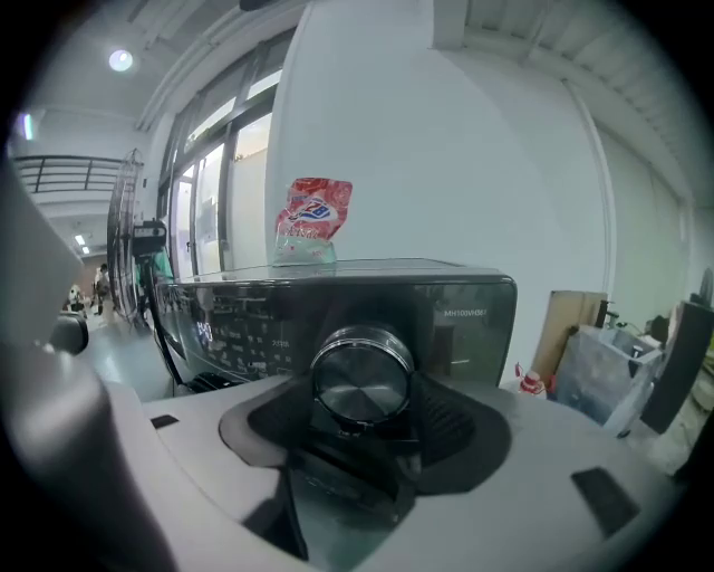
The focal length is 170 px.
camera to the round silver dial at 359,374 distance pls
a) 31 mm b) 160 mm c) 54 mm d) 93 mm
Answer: d)
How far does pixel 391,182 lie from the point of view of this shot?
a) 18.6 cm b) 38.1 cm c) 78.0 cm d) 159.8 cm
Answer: c)
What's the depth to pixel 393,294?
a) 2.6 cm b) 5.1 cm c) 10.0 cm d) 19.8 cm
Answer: c)
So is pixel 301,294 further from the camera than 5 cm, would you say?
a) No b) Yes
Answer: b)
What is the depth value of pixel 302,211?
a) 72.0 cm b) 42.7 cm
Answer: b)
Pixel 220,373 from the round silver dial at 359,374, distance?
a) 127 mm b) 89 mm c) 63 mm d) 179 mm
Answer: d)
